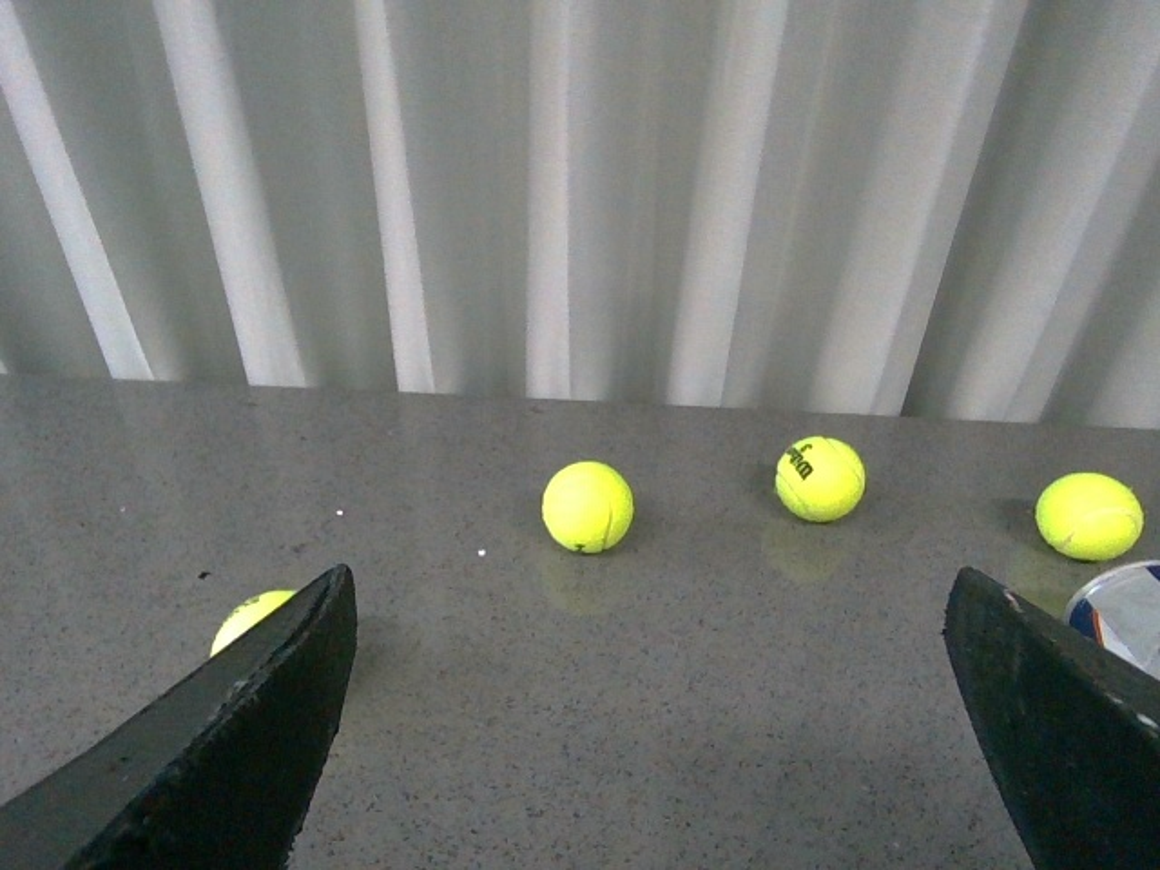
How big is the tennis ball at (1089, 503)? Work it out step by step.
Real size: about 6.6 cm
Edges: (1089, 473), (1089, 560)
Apparent size = 560 - 473 = 87 px
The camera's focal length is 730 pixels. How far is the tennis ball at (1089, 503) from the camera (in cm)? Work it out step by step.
Distance = focal length * real size / apparent size = 730 * 6.6 / 87 = 55.4 cm
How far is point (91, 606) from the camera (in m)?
0.47
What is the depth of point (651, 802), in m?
0.37
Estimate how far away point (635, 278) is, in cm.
68.4
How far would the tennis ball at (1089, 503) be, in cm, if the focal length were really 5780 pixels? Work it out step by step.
Distance = focal length * real size / apparent size = 5780 * 6.6 / 87 = 438.5 cm
